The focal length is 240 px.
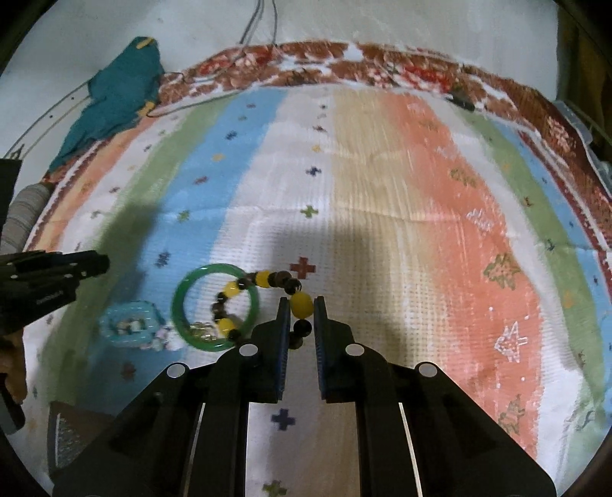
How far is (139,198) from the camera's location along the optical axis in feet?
0.874

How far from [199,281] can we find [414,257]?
7.29 inches

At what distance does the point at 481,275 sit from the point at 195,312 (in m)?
0.251

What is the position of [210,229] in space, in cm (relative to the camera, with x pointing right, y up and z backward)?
(-9.4, 2.1, -21.9)

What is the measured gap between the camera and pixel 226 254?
0.657 feet

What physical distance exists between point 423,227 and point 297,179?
0.459 feet

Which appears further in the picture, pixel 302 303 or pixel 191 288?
pixel 191 288

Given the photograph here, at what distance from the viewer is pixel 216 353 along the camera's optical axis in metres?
0.153

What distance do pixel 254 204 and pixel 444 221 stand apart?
0.629 ft

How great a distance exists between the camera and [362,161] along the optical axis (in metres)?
0.265

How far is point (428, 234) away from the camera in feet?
0.645

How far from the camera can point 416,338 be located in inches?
5.83

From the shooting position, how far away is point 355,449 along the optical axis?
0.108 meters

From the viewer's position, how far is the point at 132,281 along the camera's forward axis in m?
0.193

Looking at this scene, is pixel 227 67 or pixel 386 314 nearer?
pixel 386 314

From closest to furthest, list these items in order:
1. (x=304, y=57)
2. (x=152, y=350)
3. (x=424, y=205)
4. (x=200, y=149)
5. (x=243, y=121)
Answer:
(x=152, y=350), (x=424, y=205), (x=200, y=149), (x=243, y=121), (x=304, y=57)

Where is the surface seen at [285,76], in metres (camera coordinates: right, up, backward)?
(-0.055, 0.465, -0.503)

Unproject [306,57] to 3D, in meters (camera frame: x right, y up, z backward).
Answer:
(0.003, 0.600, -0.551)

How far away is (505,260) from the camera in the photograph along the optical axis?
17.5cm

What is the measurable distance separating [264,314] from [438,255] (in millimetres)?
154

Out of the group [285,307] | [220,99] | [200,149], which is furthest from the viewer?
[220,99]

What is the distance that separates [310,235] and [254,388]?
151 millimetres

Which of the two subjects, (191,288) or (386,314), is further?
(191,288)
